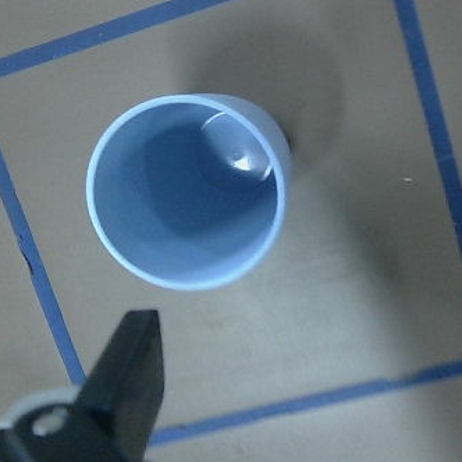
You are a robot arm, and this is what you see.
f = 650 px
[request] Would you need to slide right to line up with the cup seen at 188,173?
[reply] nope
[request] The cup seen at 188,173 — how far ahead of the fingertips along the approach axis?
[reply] 19.0 centimetres
